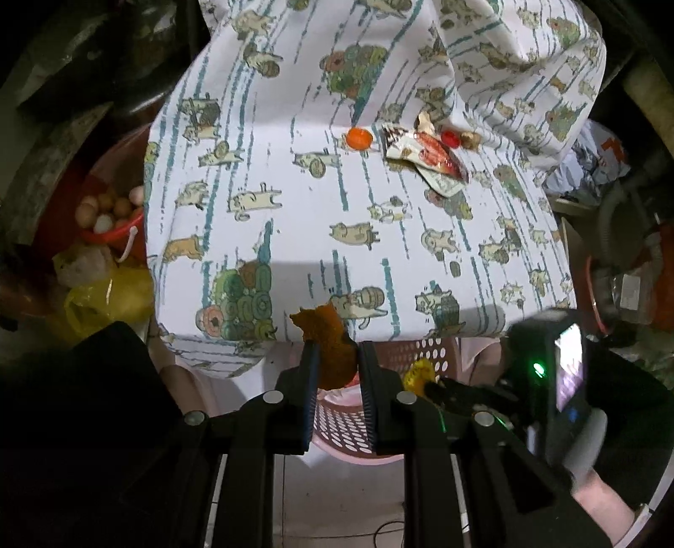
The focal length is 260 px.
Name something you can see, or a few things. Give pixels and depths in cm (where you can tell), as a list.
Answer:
- worktop [337,235]: 23.2 cm
- orange cap [359,137]: 27.0 cm
- pink perforated basket [413,355]
- snack wrapper [426,155]: 26.8 cm

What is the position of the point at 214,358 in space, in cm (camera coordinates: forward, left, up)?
(28.0, 14.7, -9.3)

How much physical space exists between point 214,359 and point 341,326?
230 mm

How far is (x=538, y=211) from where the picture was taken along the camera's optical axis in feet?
1.04

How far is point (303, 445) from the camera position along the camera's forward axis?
6.5 centimetres

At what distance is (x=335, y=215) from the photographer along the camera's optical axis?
0.24 metres

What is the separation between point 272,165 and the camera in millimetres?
247

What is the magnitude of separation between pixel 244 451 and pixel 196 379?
465 millimetres

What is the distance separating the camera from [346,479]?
44.7 cm

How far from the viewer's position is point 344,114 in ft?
0.87

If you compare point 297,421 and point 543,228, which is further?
point 543,228

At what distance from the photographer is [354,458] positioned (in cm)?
27.3

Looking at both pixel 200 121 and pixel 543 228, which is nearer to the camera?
pixel 200 121

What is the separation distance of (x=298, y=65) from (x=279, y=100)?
5.1 cm

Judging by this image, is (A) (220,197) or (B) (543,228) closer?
(A) (220,197)

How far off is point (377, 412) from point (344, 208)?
0.20m

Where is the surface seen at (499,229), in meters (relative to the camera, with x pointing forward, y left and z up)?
(0.280, -0.210, 0.066)

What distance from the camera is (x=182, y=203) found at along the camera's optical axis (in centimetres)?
21.3
